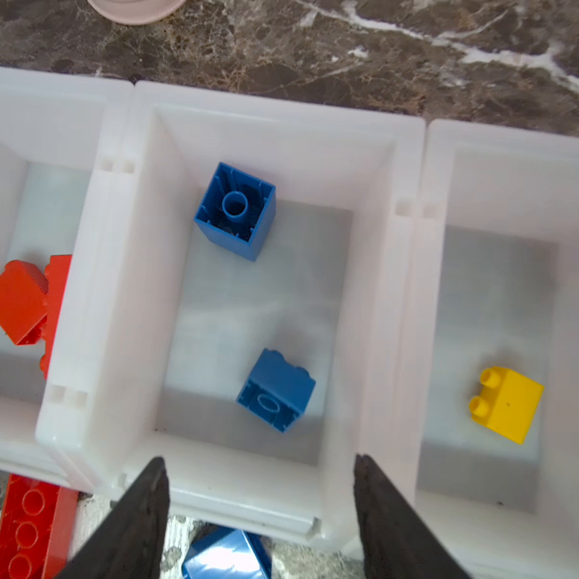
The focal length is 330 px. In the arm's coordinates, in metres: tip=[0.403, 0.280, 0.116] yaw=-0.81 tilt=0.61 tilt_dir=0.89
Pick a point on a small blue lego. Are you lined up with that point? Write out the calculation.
Small blue lego: pixel (276, 392)
Where the gripper would land if lowered straight down: (269, 412)
Offset right in the picture ~ 0.003 m
Offset up in the picture ~ 0.011 m
Picture right, in the arm's axes = (cos(yaw), sin(yaw)) = (cos(-0.81), sin(-0.81)) = (0.689, -0.724)
Picture up, in the arm's axes = (-sin(yaw), cos(yaw)) = (0.724, 0.689)
Move = offset right * picture right + offset up * picture up = 0.003 * (0.689, -0.724) + 0.011 * (0.724, 0.689) = (0.010, 0.005) m
Target = tip + move = (0.403, 0.280) + (0.010, 0.005) = (0.413, 0.285) m
Length of the move = sqrt(0.010**2 + 0.005**2) = 0.011 m
Lined up (within 0.02 m)? 0.011 < 0.02, so yes
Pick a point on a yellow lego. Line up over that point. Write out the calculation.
Yellow lego: pixel (504, 406)
Where the gripper would land if lowered straight down: (269, 412)
Offset right in the picture ~ 0.122 m
Offset up in the picture ~ 0.004 m
Picture right, in the arm's axes = (cos(yaw), sin(yaw)) = (cos(-0.81), sin(-0.81)) = (0.689, -0.724)
Picture up, in the arm's axes = (-sin(yaw), cos(yaw)) = (0.724, 0.689)
Move = offset right * picture right + offset up * picture up = 0.122 * (0.689, -0.724) + 0.004 * (0.724, 0.689) = (0.087, -0.086) m
Target = tip + move = (0.403, 0.280) + (0.087, -0.086) = (0.490, 0.194) m
Length of the move = sqrt(0.087**2 + (-0.086)**2) = 0.122 m
Lined up to begin with (within 0.02 m)? 0.122 >= 0.02, so no
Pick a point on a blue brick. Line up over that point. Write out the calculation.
Blue brick: pixel (221, 556)
Where the gripper would land if lowered straight down: (269, 412)
Offset right in the picture ~ -0.028 m
Offset up in the picture ~ -0.073 m
Picture right, in the arm's axes = (cos(yaw), sin(yaw)) = (cos(-0.81), sin(-0.81)) = (0.689, -0.724)
Picture up, in the arm's axes = (-sin(yaw), cos(yaw)) = (0.724, 0.689)
Move = offset right * picture right + offset up * picture up = -0.028 * (0.689, -0.724) + (-0.073) * (0.724, 0.689) = (-0.072, -0.030) m
Target = tip + move = (0.403, 0.280) + (-0.072, -0.030) = (0.331, 0.250) m
Length of the move = sqrt((-0.072)**2 + (-0.030)**2) = 0.078 m
Lined up to begin with (within 0.02 m)? 0.078 >= 0.02, so no
